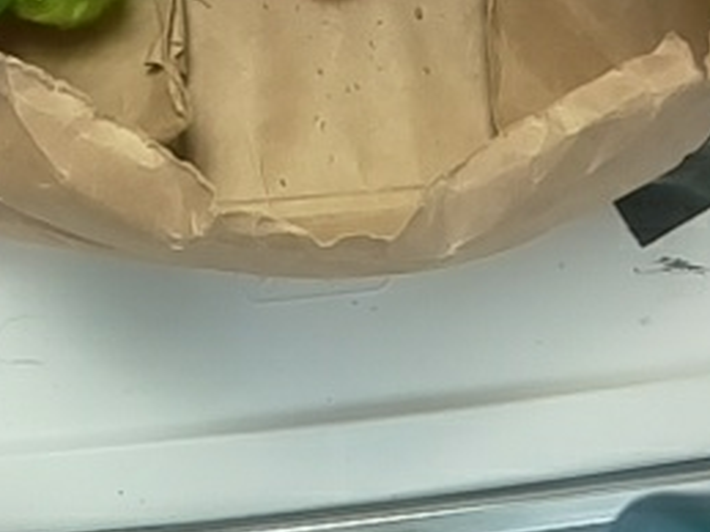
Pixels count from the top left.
[INFO] the spot at x=623, y=228 camera distance: 313 mm
[INFO] dist the spot at x=143, y=69 to the white plastic tabletop at x=324, y=363: 113 mm
[INFO] the spot at x=678, y=423 distance from viewpoint: 311 mm
[INFO] measured depth of the spot at x=89, y=459: 286 mm
[INFO] distance camera to the spot at x=47, y=303: 288 mm
